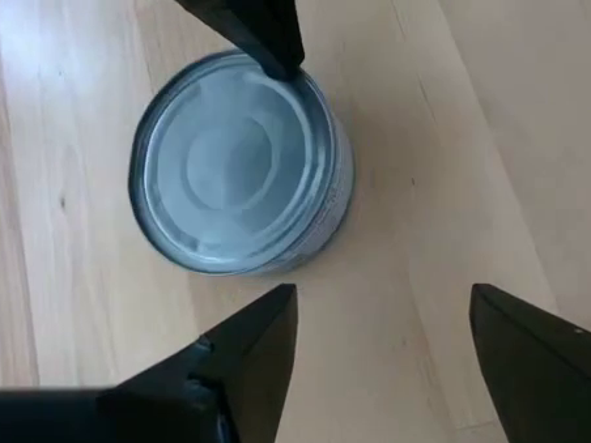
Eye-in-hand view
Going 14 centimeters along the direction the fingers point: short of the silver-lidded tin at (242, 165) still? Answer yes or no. No
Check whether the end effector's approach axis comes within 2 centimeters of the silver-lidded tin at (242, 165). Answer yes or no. No
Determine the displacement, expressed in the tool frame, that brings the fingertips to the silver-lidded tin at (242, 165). Left: 5.2 centimeters / up: 2.1 centimeters / forward: 7.6 centimeters
